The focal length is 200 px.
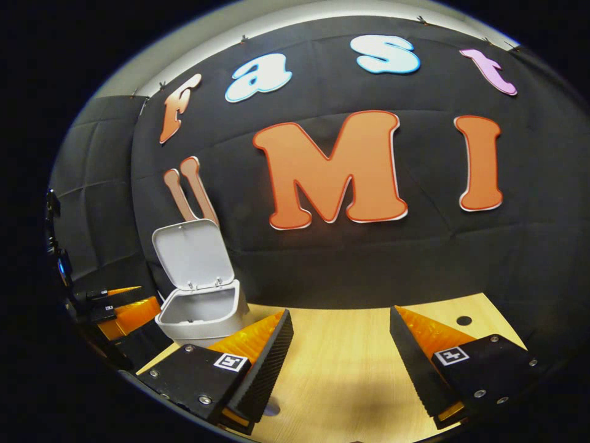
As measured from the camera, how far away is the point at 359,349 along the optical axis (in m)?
0.421

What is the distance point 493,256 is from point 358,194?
0.489m

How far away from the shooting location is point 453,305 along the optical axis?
444mm

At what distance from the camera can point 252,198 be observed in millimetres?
551

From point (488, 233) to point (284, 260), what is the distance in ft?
2.024

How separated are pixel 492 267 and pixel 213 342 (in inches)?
31.11

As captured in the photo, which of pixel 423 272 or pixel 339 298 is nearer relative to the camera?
pixel 423 272

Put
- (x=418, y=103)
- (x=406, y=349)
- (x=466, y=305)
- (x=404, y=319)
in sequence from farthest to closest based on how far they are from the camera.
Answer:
(x=466, y=305), (x=418, y=103), (x=404, y=319), (x=406, y=349)

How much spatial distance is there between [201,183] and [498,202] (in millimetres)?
875

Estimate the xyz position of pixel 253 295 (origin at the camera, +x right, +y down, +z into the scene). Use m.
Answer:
(-0.167, 0.311, 0.688)

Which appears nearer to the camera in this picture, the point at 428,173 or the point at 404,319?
the point at 404,319

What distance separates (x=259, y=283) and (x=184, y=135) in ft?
2.212

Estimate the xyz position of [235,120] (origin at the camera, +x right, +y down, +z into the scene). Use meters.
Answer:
(-0.193, -0.338, 0.501)

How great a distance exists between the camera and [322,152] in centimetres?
44.7

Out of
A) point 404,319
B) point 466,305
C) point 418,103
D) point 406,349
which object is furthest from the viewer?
point 466,305

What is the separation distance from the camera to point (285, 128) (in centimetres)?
45.9

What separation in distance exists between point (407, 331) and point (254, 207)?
1.701 ft

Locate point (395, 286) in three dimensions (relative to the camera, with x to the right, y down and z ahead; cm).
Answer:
(29.1, 22.1, 50.0)

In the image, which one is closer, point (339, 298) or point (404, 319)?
point (404, 319)

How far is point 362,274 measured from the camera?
20.33 inches

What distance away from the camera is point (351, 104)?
0.390m

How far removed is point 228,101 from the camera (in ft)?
1.618

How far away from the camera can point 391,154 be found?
1.284 ft
